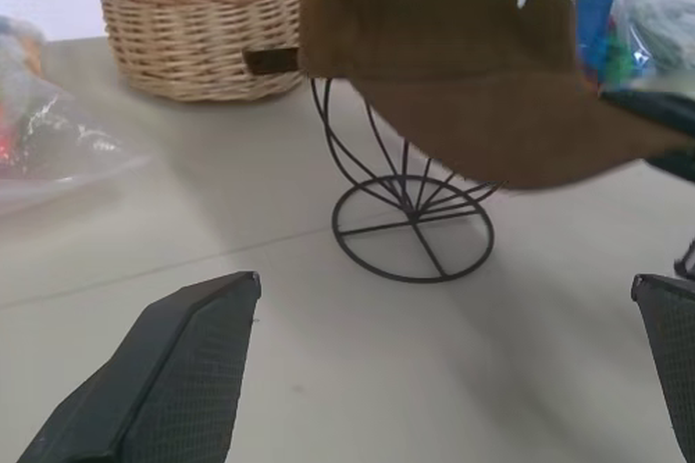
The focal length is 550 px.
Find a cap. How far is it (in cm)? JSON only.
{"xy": [442, 11], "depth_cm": 30.0}
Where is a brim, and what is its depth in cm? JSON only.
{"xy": [531, 130], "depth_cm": 27.6}
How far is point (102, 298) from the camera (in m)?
0.34
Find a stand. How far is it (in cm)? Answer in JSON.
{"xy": [430, 199], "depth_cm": 44.1}
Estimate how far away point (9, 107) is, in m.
0.36
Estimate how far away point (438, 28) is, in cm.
30.2
